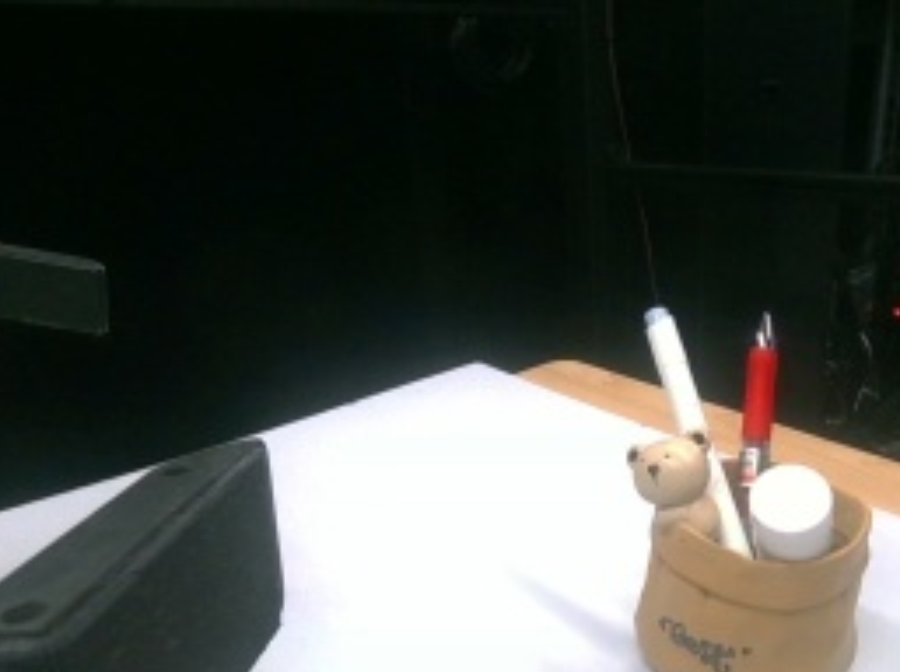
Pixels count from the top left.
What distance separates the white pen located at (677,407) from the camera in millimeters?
Roughly 305 millimetres
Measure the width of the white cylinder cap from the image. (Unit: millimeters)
Roughly 24 millimetres
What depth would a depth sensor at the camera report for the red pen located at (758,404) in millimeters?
Roughly 304 millimetres
